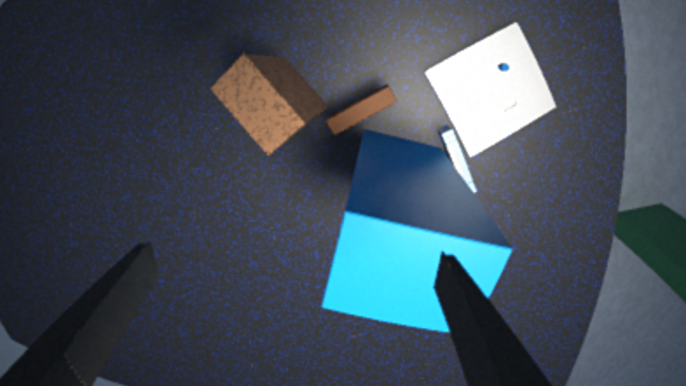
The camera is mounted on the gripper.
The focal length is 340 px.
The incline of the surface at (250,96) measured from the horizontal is 0°.
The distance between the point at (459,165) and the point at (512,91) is 10.7 centimetres.
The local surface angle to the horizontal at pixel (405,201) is 90°.
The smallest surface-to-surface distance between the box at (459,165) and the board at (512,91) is 0.7 centimetres.
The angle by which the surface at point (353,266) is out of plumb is 90°.
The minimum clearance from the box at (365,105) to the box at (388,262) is 1.6 centimetres.
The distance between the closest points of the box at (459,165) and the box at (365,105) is 6.1 centimetres.
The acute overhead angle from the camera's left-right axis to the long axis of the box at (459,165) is 63°.
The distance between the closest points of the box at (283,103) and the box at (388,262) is 4.9 centimetres.
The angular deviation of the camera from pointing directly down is 21°.
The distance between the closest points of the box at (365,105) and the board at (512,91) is 4.3 centimetres.
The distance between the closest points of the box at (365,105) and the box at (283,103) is 1.0 centimetres.
